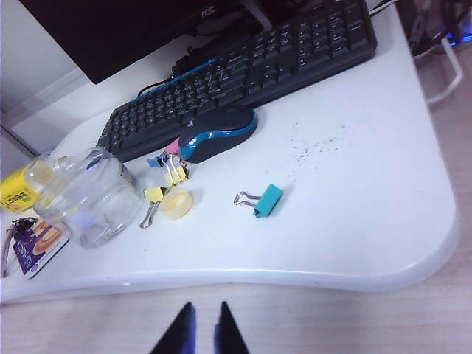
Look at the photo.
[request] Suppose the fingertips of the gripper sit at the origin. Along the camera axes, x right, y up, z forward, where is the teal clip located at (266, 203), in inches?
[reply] (1.2, 0.6, 6.5)
